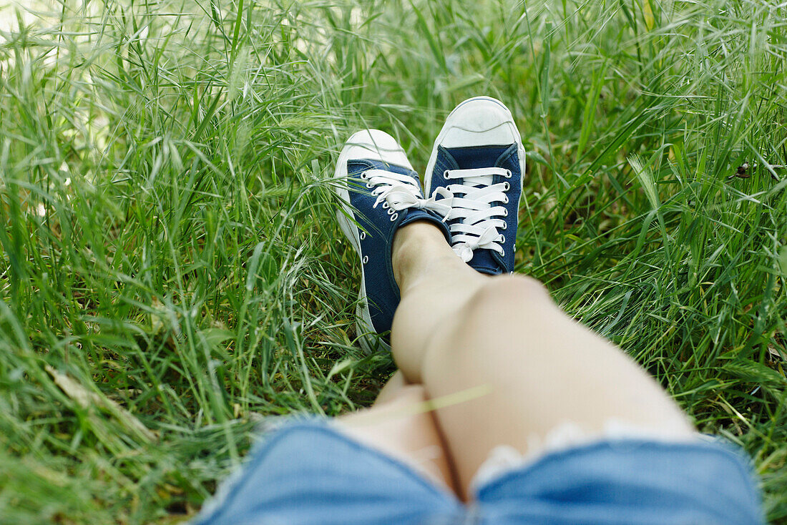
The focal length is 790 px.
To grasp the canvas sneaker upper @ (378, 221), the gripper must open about 11.2 centimeters.
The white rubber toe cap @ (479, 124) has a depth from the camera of 89.3 centimeters.
